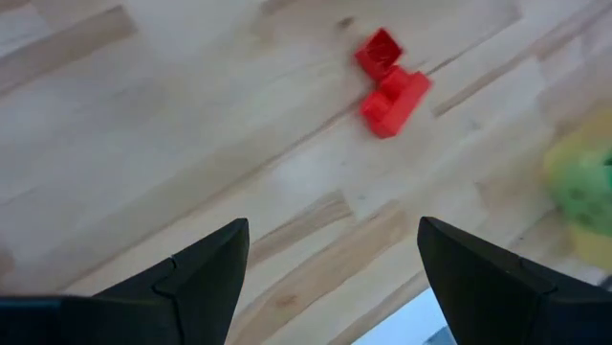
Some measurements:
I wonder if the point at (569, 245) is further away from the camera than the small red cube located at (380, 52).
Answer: Yes
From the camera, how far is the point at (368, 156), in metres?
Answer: 0.306
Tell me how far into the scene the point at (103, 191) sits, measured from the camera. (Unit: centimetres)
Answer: 24.5
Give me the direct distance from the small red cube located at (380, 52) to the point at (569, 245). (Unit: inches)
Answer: 14.1
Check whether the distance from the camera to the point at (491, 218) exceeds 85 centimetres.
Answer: No
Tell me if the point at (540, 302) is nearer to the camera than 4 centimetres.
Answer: No
